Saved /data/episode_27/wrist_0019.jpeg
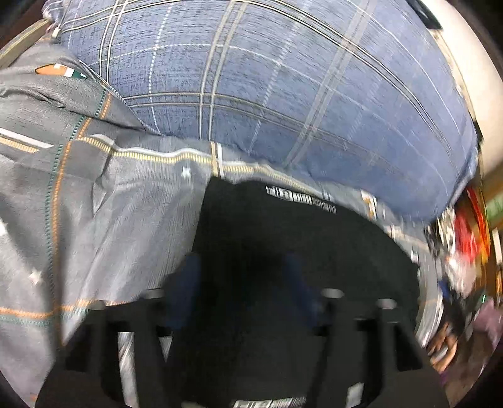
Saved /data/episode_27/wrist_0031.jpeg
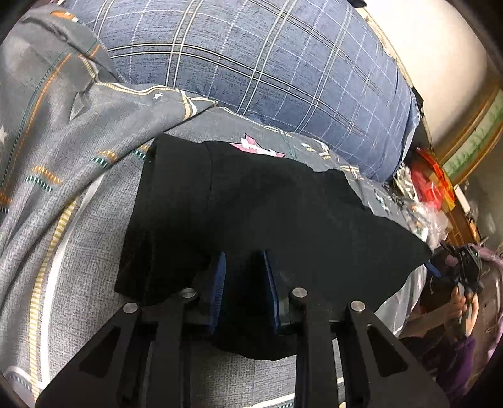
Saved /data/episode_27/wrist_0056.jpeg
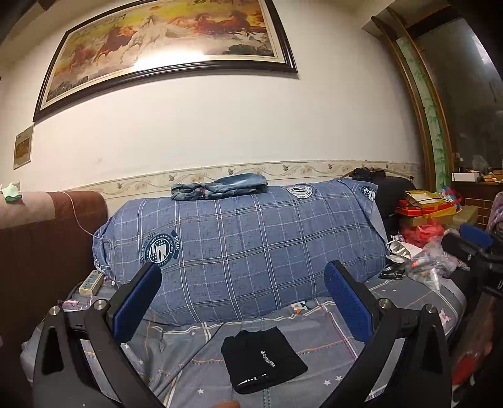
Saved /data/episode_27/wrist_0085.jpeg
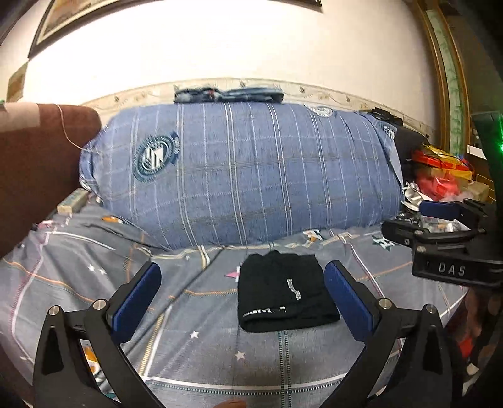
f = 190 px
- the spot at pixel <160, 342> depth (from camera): 25.5 cm
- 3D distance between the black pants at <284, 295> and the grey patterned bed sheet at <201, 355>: 17.9 cm
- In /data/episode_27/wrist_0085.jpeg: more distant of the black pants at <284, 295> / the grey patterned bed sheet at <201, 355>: the black pants
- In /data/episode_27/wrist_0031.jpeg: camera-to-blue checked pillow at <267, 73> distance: 31.0 cm
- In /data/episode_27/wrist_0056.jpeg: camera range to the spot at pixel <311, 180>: 105.5 cm
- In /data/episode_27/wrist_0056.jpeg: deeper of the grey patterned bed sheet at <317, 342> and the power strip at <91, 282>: the power strip
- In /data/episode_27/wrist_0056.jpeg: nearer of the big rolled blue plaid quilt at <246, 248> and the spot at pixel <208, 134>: the big rolled blue plaid quilt at <246, 248>
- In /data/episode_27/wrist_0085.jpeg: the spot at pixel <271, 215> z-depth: 59.9 cm
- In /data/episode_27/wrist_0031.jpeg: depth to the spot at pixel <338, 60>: 31.9 cm
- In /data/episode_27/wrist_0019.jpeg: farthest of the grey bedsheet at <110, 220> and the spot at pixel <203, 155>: the spot at pixel <203, 155>
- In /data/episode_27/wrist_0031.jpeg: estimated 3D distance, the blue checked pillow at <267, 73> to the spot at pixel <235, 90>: 7.4 cm
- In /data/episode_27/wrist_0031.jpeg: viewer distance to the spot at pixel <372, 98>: 41.1 cm
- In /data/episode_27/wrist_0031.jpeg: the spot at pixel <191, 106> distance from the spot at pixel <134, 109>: 7.9 cm
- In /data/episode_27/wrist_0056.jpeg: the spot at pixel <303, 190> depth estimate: 84.4 cm
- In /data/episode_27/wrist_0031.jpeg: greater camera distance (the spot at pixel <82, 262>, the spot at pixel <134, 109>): the spot at pixel <134, 109>
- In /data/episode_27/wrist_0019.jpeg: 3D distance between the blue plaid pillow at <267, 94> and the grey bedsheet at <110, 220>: 25.9 cm
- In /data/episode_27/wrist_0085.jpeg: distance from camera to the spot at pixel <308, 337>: 26.4 cm
